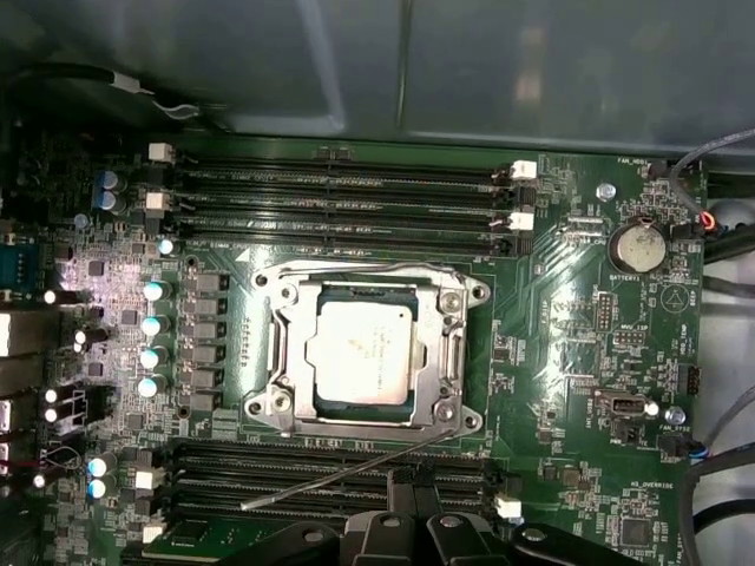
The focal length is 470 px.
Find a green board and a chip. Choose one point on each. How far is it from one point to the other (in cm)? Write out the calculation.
Green board: at (570, 327), depth: about 20.1 cm
Chip: at (635, 530), depth: about 20.1 cm
Offset in the image plane: about 9.3 cm
Depth offset = 20.1 - 20.1 = 0.0 cm
Distance = sqrt(offset in the image plane^2 + depth offset^2) = sqrt(9.3^2 + 0.0^2) = 9.3 cm
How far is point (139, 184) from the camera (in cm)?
20.6
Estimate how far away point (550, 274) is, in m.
0.201
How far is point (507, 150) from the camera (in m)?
0.200
